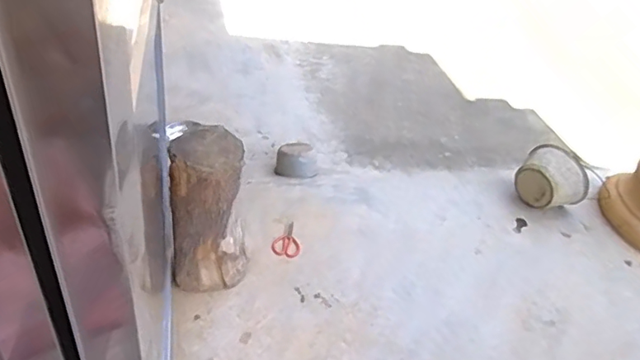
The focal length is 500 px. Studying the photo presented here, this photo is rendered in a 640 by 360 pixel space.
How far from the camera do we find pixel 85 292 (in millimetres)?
1161

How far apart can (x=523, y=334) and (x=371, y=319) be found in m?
0.52

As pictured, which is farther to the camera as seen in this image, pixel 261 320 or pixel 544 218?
pixel 544 218

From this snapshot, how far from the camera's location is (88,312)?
1.19 metres

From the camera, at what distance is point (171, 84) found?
260.1 centimetres

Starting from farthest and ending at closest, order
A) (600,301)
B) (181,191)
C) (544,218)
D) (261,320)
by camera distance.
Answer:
(544,218)
(600,301)
(261,320)
(181,191)

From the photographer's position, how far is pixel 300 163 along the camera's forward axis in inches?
87.67

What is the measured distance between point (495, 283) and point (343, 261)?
1.826 ft

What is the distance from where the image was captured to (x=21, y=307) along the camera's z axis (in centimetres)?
100.7

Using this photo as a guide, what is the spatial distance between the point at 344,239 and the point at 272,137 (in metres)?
0.81

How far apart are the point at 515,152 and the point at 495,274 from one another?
106.5cm

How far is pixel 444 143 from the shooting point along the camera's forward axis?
2.74 meters

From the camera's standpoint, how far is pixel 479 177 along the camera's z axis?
245.1 cm

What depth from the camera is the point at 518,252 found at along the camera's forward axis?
1978 millimetres

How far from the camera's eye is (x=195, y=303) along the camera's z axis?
5.145ft

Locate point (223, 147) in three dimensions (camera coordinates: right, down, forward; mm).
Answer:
(-283, -95, 1466)

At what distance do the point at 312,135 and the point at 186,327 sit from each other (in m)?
1.36

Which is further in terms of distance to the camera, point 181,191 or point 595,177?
point 595,177

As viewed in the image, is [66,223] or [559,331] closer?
[66,223]

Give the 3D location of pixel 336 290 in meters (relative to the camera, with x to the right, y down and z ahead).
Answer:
(0.058, 0.376, 1.713)

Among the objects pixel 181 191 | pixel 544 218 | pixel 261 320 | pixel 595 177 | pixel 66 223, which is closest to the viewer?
pixel 66 223

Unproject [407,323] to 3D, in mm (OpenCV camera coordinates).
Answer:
(286, 471, 1649)

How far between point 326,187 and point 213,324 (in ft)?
2.75
